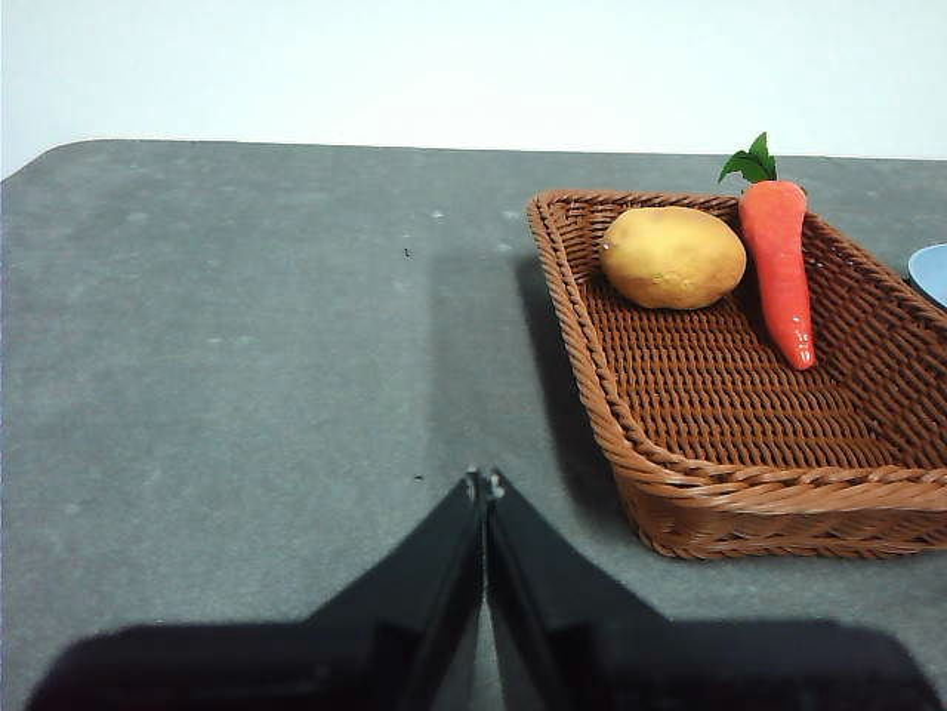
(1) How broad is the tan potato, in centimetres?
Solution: roughly 5.9 cm
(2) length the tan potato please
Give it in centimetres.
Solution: roughly 8.6 cm
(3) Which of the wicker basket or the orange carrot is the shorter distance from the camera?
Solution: the wicker basket
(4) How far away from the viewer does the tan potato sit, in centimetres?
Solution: roughly 38.8 cm
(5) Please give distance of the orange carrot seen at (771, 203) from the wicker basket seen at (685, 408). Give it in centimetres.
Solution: roughly 16.6 cm
